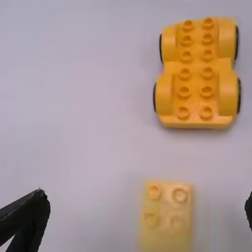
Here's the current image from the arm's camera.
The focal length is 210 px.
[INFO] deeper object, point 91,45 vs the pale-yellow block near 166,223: point 91,45
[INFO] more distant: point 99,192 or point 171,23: point 171,23
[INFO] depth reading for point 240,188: 13.1 cm
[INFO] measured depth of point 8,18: 30.8 cm
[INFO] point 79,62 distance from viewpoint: 22.6 cm
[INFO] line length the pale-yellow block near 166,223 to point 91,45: 19.2 cm
